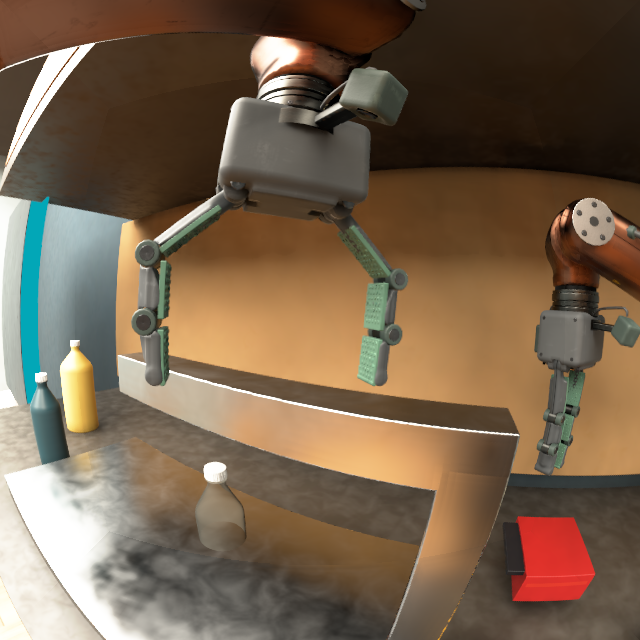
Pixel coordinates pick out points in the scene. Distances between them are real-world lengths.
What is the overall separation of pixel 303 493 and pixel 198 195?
0.915m

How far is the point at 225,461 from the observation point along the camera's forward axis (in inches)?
30.74

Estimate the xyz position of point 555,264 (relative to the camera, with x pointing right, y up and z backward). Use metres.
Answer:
(0.275, 0.065, -0.289)

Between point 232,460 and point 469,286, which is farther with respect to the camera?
point 232,460

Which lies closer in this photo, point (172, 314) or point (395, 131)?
point (395, 131)

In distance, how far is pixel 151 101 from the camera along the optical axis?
38.3 cm

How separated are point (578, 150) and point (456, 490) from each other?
0.650 metres

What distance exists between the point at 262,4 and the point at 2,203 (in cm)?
428.1

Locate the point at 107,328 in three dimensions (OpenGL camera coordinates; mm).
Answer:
(-1127, -45, -1392)

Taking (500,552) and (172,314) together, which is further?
(172,314)

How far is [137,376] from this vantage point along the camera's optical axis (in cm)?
32.1

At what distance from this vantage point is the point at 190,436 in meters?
0.910

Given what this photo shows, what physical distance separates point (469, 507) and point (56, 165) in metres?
1.003

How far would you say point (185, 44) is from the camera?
0.267 m

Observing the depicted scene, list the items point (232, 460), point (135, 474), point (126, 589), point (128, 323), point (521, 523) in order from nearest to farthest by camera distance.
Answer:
point (126, 589) < point (521, 523) < point (135, 474) < point (232, 460) < point (128, 323)

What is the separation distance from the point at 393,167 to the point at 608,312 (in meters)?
0.602

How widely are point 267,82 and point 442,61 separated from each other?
0.969 feet

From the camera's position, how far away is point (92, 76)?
0.908ft

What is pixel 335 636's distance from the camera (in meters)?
0.233

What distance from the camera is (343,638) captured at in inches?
9.04

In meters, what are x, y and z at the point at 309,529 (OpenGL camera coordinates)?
(-0.018, -0.361, -0.455)

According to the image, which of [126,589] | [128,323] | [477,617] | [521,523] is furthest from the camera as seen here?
[128,323]

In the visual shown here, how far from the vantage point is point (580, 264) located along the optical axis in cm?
24.8
